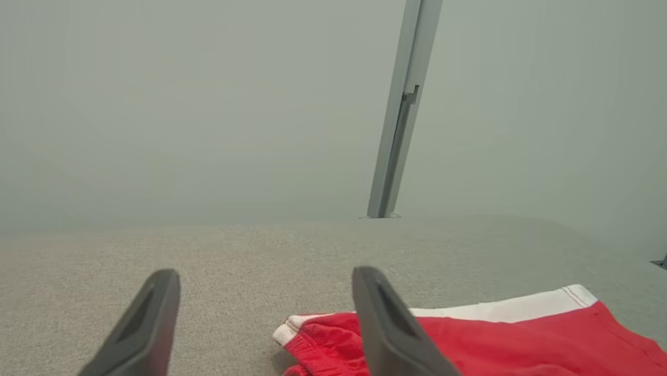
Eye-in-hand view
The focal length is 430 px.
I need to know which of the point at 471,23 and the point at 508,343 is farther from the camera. point at 471,23
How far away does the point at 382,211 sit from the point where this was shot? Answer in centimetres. 93.7
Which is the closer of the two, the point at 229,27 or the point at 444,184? point at 229,27
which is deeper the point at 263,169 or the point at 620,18 point at 620,18
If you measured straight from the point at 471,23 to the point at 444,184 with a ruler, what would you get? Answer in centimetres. 30.9
